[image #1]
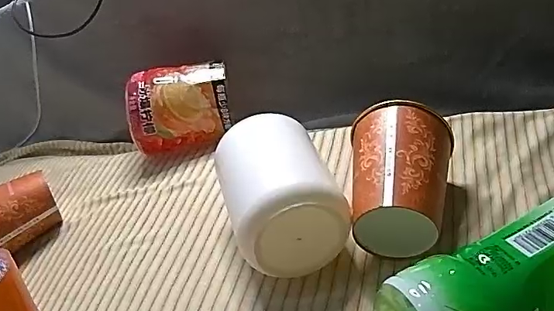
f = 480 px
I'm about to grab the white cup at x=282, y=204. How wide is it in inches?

Roughly 2.6in.

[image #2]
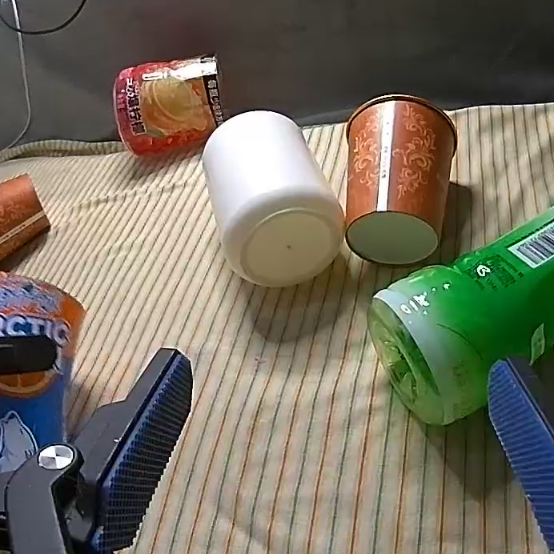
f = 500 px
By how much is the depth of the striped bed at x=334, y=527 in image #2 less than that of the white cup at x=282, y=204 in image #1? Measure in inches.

3.0in.

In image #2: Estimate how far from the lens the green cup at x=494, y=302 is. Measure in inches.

Roughly 7.4in.

